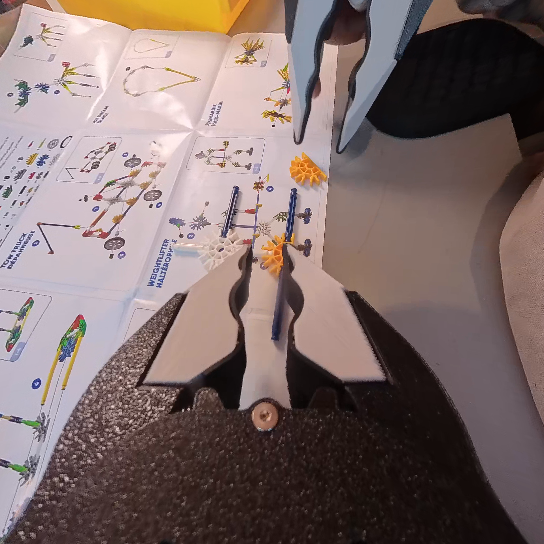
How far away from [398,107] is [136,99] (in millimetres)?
295

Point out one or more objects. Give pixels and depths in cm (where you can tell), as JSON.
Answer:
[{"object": "beige cushion", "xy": [526, 265], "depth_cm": 13.4}, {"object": "white connector", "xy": [219, 249], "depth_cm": 18.9}, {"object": "loose orange half-round connector", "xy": [308, 169], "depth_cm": 20.7}, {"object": "yellow bin", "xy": [147, 11], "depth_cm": 31.5}, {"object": "blue rod", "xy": [281, 294]}, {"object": "white instruction sheet", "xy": [118, 118], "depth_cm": 26.9}]

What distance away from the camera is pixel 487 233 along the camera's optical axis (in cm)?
17.4

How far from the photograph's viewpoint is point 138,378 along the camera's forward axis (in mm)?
64

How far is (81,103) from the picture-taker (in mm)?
283

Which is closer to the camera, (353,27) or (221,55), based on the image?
(353,27)

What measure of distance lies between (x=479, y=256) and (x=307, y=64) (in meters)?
0.190

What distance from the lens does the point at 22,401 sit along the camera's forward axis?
0.158 meters

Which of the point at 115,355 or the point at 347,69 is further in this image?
the point at 347,69

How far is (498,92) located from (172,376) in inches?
12.96

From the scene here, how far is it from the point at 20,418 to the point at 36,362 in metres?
0.035

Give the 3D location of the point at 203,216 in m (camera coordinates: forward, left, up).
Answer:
(0.206, 0.062, 0.050)

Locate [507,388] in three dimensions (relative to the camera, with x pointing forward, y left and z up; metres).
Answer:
(0.136, -0.140, -0.069)

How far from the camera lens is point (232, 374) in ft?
0.236

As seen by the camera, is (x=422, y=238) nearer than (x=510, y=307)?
No

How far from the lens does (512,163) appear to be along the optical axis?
194 mm

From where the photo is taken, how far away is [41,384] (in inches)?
6.37

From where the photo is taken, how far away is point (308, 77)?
0.561 feet
